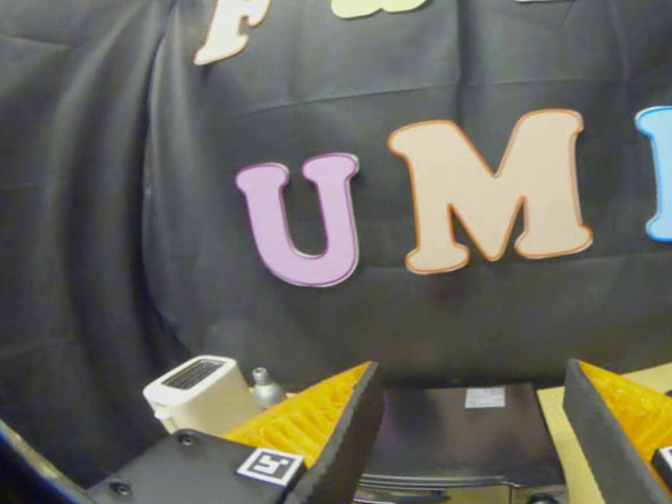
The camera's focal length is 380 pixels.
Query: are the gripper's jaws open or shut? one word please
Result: open
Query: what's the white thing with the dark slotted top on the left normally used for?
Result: it looks like a toaster, so it's for toasting slices of bread.
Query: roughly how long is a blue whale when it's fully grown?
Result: about 25 to 30 metres
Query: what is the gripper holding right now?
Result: nothing, it's empty
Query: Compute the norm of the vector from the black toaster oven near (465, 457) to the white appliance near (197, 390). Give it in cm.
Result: 48.0
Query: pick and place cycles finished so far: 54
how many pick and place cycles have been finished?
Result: 54 pick and place cycles have been finished so far.
